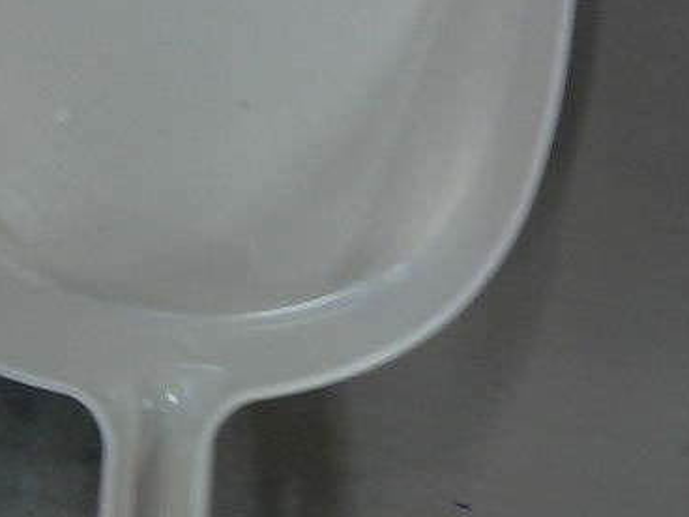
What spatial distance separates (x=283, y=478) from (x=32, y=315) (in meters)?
0.11

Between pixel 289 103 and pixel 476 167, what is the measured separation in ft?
0.24

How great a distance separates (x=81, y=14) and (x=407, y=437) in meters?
0.20

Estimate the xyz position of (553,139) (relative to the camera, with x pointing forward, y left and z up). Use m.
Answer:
(0.327, -0.078, 0.044)

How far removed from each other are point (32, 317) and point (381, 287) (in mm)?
126

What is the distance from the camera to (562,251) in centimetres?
33.1

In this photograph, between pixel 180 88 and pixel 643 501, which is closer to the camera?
pixel 180 88

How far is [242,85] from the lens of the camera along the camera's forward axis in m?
0.32

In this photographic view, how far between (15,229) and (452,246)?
0.16m

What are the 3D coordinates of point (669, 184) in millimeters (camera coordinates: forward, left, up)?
(330, -124, 28)

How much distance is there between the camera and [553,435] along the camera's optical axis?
1.113 ft

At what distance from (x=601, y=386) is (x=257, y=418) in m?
0.14

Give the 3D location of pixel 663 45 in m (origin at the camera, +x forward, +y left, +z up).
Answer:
(0.324, -0.118, 0.079)

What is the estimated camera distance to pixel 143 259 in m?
0.33

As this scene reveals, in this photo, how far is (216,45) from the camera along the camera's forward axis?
0.32 meters

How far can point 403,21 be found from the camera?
0.32 metres

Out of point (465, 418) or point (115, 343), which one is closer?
point (115, 343)

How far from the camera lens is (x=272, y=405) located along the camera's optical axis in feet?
1.10

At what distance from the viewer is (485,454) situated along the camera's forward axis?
33.9 cm

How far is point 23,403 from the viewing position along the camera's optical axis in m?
0.33

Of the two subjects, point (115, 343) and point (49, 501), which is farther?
point (49, 501)
